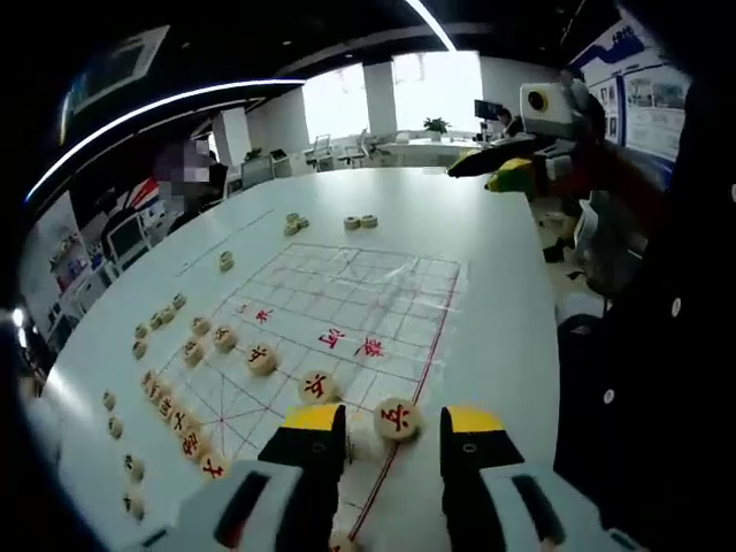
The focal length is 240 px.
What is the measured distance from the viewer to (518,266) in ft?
0.81

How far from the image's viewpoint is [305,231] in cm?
37.8

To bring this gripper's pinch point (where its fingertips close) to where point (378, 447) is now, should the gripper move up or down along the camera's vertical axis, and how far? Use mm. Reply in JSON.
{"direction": "down", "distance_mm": 37}

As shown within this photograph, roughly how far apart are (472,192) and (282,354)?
0.49 m

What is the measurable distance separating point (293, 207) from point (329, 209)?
0.403 feet

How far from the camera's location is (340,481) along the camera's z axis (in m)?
0.11

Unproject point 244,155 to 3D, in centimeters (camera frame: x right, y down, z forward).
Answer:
(-356.3, -357.9, 455.9)

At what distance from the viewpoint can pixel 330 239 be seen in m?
0.34

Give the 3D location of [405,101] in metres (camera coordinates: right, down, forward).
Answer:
(0.362, -3.629, 3.391)

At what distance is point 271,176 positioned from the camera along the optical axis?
244.3 centimetres

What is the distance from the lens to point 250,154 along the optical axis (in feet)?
10.89

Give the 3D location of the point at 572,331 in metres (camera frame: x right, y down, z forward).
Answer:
(0.295, 0.054, 0.298)

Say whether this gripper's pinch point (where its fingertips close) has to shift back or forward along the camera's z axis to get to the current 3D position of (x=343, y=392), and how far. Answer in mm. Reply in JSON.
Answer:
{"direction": "forward", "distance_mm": 29}

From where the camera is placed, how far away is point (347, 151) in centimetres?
392.1

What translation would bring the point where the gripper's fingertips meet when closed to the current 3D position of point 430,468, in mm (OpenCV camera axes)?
(28, 45, -15)

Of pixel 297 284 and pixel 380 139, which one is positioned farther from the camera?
pixel 380 139

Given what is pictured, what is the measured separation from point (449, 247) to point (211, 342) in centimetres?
29.3

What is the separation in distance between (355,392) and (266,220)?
46.4cm

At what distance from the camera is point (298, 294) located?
24.3 cm

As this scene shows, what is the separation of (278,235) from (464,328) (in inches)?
13.57

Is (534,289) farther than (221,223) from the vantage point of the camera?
No

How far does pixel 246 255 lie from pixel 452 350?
33.8 centimetres

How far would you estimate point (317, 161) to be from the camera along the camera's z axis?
3919 mm

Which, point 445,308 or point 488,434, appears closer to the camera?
point 488,434

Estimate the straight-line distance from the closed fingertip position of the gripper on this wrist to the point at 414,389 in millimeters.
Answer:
36

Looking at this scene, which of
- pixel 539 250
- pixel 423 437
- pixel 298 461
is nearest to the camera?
pixel 298 461

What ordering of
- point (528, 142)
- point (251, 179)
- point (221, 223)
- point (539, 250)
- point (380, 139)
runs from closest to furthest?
1. point (528, 142)
2. point (539, 250)
3. point (221, 223)
4. point (251, 179)
5. point (380, 139)
